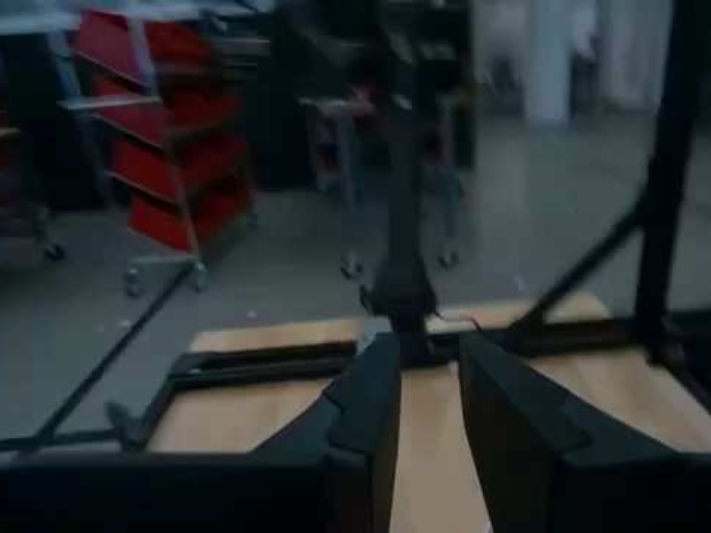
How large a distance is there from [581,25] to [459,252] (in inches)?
134.16

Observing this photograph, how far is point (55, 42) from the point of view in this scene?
3542 mm

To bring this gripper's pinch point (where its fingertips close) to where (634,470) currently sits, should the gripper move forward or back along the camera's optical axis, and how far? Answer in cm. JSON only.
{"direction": "back", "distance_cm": 6.5}

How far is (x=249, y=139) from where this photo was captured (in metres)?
3.697

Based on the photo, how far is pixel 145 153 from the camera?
2.658 meters

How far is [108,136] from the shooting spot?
2825 mm

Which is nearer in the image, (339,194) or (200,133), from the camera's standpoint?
(200,133)

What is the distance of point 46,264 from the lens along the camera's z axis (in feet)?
11.451

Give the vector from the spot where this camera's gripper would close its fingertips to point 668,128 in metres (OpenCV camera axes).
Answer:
(0.368, -0.191, 0.453)

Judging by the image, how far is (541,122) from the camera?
5.151m

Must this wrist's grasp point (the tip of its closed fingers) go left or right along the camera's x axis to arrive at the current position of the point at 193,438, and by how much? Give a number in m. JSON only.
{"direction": "left", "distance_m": 0.230}

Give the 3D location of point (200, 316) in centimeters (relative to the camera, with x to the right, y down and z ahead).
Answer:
(-77.3, 25.0, 247.2)

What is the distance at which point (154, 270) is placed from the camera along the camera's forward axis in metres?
3.155

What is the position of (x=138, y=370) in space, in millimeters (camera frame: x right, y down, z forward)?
(-910, 441, 2083)

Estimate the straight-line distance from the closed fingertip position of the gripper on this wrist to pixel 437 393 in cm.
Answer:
58.0

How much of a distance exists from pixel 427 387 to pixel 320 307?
5.793 feet

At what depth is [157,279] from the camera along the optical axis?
3019 mm

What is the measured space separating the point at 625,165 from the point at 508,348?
13.326 ft

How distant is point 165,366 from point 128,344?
1.107 ft

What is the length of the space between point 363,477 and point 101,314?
293.1cm

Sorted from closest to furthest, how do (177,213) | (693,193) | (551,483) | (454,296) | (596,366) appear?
(551,483)
(596,366)
(454,296)
(177,213)
(693,193)

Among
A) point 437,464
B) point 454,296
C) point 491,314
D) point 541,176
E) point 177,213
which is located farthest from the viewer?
point 541,176

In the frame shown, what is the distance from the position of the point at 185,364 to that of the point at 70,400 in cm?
151.8

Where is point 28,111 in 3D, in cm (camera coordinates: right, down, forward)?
(-240.4, -114.4, 371.5)

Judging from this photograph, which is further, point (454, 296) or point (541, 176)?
point (541, 176)

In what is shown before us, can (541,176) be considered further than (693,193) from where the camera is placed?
Yes

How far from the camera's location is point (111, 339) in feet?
7.784
